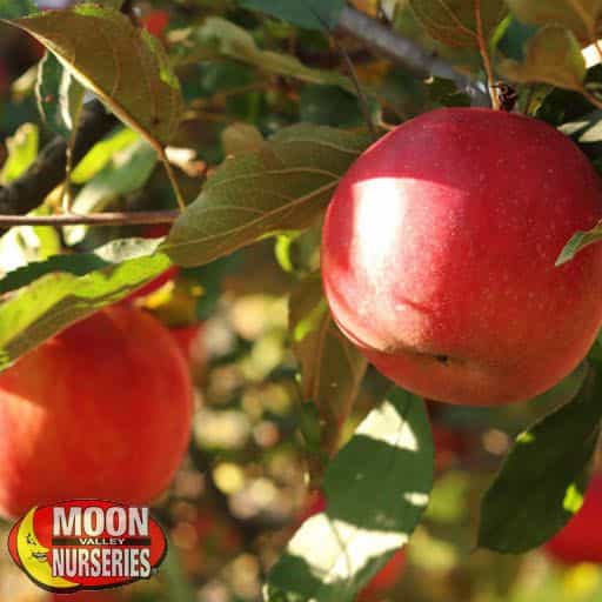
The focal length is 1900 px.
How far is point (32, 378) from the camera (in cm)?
58.3
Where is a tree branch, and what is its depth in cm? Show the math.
Location: (406, 52)
Opposite edges: (341, 15), (488, 99)
Size in the image = sqrt((488 - 341)^2 + (99 - 15)^2) = 169 px
Physical size: about 5.5 cm
Depth = focal length * physical size / size in the image = 1900 * 5.5 / 169 = 61.8 cm
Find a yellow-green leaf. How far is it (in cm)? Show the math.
Location: (550, 60)
Opposite edges: (500, 66), (582, 57)
Size in the image = sqrt((582 - 500)^2 + (66 - 57)^2) = 82 px
Physical size: about 2.1 cm
Depth = focal length * physical size / size in the image = 1900 * 2.1 / 82 = 48.7 cm
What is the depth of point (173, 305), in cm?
68.1
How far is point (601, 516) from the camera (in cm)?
88.5
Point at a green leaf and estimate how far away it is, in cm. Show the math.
Location: (263, 193)
Opposite edges: (165, 252), (362, 134)
Size in the image = sqrt((362 - 165)^2 + (252 - 134)^2) = 230 px
Physical size: about 6.3 cm
Depth = focal length * physical size / size in the image = 1900 * 6.3 / 230 = 52.0 cm
